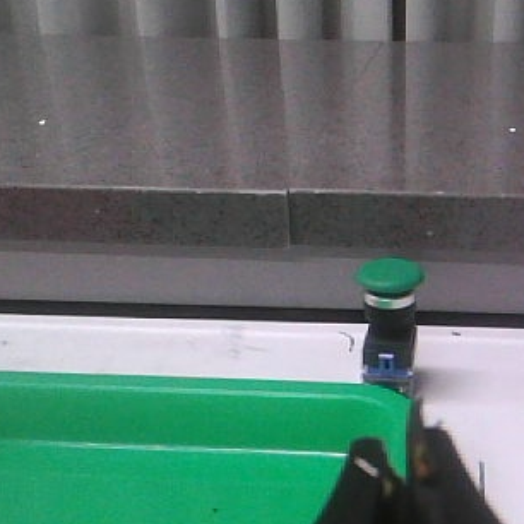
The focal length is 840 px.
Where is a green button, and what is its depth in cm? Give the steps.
Location: (386, 276)
Opposite edges: (355, 276), (423, 276)
Size in the image = 423 - 355 = 68 px
True size ≈ 3.7 cm
Depth = focal length × true size / size in the image = 840 × 3.7 / 68 = 45.7 cm
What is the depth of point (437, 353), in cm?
53.2
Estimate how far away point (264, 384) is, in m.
0.440
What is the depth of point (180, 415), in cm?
43.6
